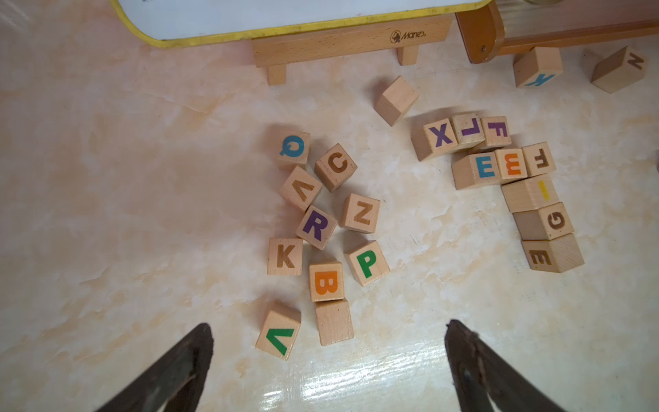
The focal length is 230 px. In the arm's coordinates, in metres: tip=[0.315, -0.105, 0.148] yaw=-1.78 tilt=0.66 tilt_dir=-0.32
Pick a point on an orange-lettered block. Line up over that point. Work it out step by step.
Orange-lettered block: pixel (326, 273)
Going straight down, the gripper lands at: (315, 288)
Error right in the image ~ 0.009 m
Error up in the image ~ 0.011 m
Image right, in the arm's axes = (cos(yaw), sin(yaw)) = (cos(-1.78), sin(-1.78)) = (-0.208, -0.978)
Image up, in the arm's axes = (-sin(yaw), cos(yaw)) = (0.978, -0.208)
Move = error right * image right + error up * image up = 0.009 * (-0.208, -0.978) + 0.011 * (0.978, -0.208) = (0.009, -0.011) m
New position = tip + move = (0.315, -0.105) + (0.009, -0.011) = (0.324, -0.116) m
Length of the move = sqrt(0.009**2 + (-0.011)**2) = 0.014 m
Lined up to begin with (within 0.02 m)? 0.014 < 0.02, so yes
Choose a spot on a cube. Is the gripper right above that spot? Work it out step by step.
Cube: pixel (399, 96)
Going straight down, the gripper lands at: (315, 288)
Error right in the image ~ 0.086 m
Error up in the image ~ 0.175 m
Image right, in the arm's axes = (cos(yaw), sin(yaw)) = (cos(-1.78), sin(-1.78)) = (-0.208, -0.978)
Image up, in the arm's axes = (-sin(yaw), cos(yaw)) = (0.978, -0.208)
Move = error right * image right + error up * image up = 0.086 * (-0.208, -0.978) + 0.175 * (0.978, -0.208) = (0.153, -0.121) m
New position = tip + move = (0.315, -0.105) + (0.153, -0.121) = (0.468, -0.226) m
Length of the move = sqrt(0.153**2 + (-0.121)**2) = 0.195 m
Lined up (within 0.02 m)? 0.195 >= 0.02, so no
